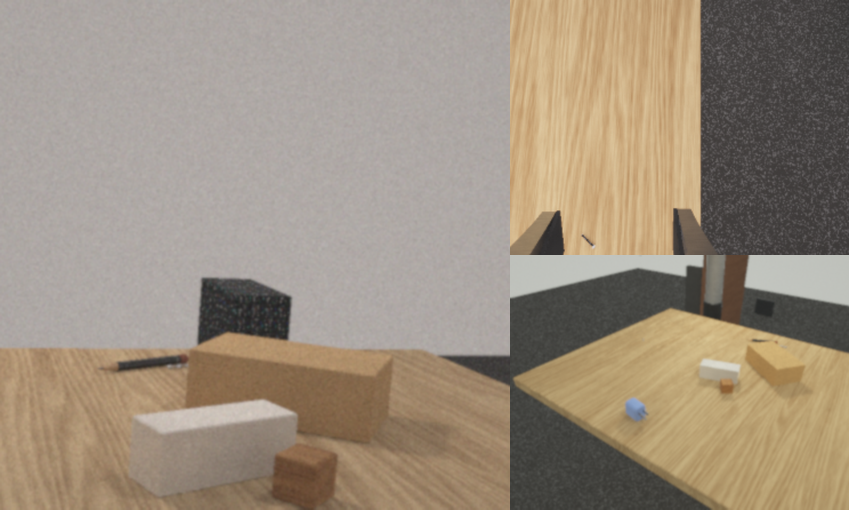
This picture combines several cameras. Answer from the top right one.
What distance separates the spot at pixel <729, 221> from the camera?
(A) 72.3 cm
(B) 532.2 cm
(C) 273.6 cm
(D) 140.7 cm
D

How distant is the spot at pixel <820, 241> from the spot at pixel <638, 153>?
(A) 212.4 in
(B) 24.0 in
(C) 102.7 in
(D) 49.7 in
D

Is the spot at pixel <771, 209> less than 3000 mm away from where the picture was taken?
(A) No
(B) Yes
B

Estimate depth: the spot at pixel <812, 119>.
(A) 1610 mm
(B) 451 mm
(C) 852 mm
A

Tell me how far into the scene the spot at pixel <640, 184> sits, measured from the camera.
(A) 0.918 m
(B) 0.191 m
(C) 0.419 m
C

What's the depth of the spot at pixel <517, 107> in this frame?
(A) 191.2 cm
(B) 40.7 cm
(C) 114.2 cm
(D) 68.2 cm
B

